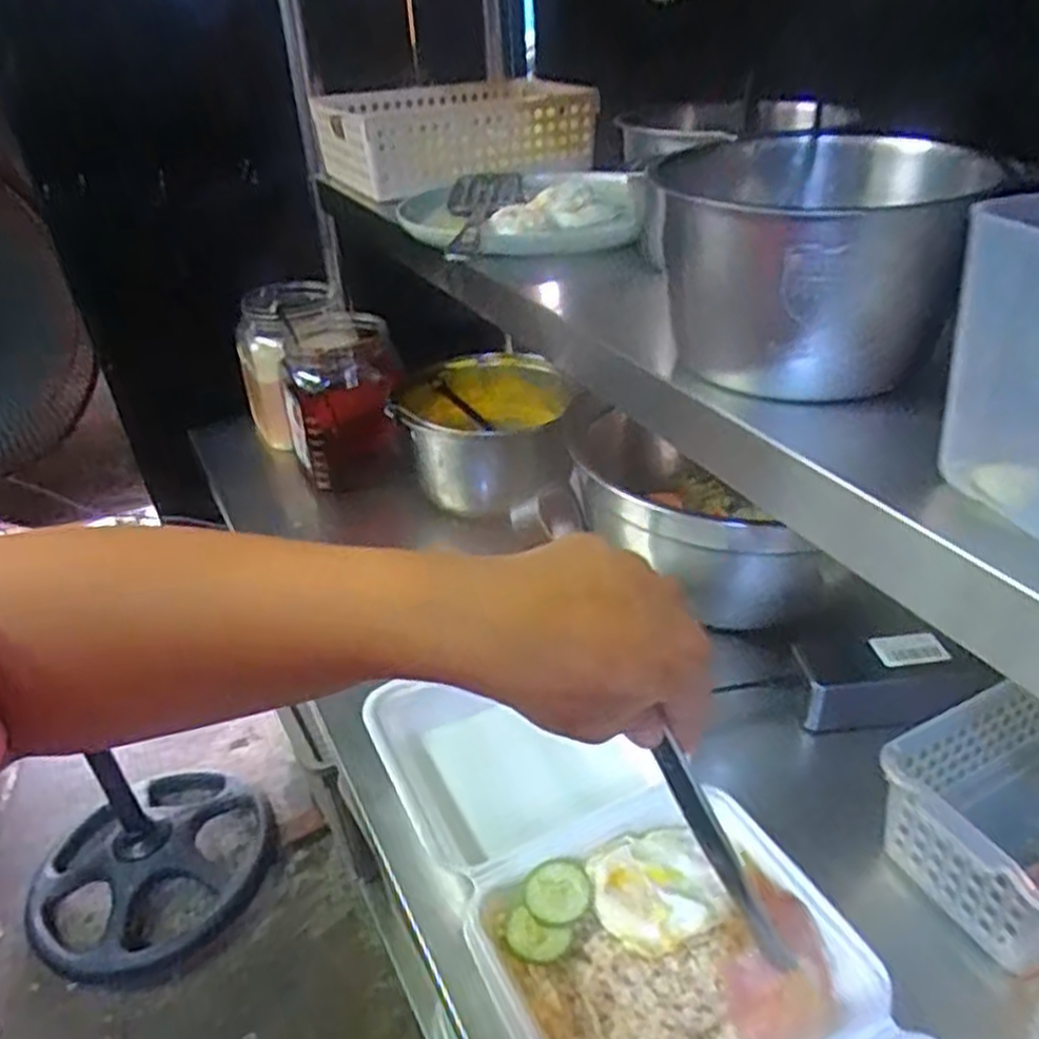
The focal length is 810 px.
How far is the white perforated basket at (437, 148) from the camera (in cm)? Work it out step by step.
Opposite edges: (318, 152), (596, 126)
Real size ≈ 32.7 cm
Apparent size = sqrt((596 - 318)^2 + (152 - 126)^2) = 279 px
Depth = focal length * real size / apparent size = 810 * 32.7 / 279 = 94.9 cm
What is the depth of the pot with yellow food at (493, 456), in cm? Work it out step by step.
Opposite edges: (388, 408), (568, 408)
Real size ≈ 20.2 cm
Apparent size = 568 - 388 = 180 px
Depth = focal length * real size / apparent size = 810 * 20.2 / 180 = 90.9 cm
